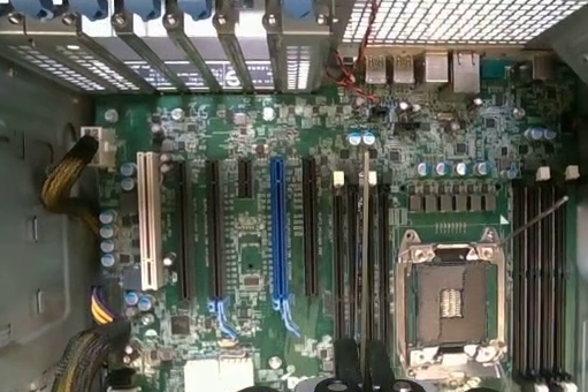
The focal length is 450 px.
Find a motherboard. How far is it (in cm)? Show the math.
Position in the image: (275, 227)
Edges: (100, 253), (573, 236)
Size in the image = √((573 − 100)² + (253 − 236)²) = 473 px
Real size ≈ 31.8 cm
Distance = focal length × real size / size in the image = 450 × 31.8 / 473 = 30.3 cm
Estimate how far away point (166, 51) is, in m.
0.21
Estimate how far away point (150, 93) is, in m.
0.29
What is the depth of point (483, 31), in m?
0.24
